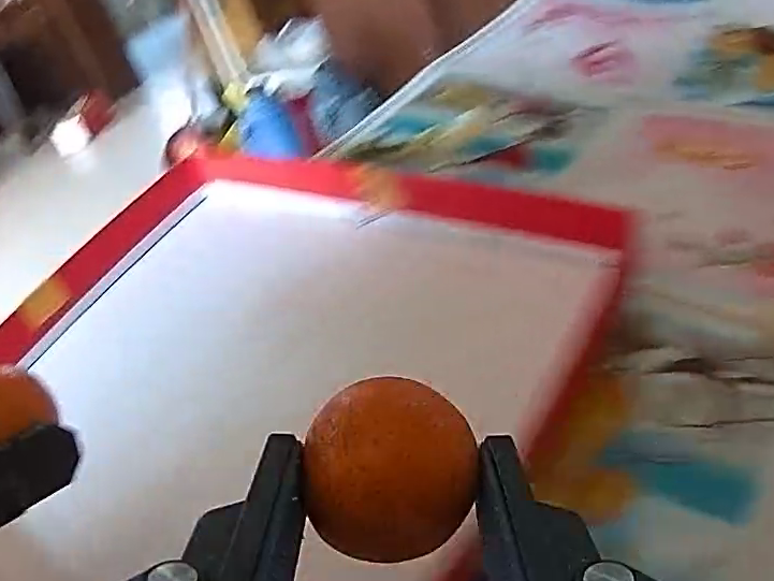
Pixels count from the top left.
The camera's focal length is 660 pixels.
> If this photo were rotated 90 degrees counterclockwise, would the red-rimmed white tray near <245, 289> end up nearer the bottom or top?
bottom
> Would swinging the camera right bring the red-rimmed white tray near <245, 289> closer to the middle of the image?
no
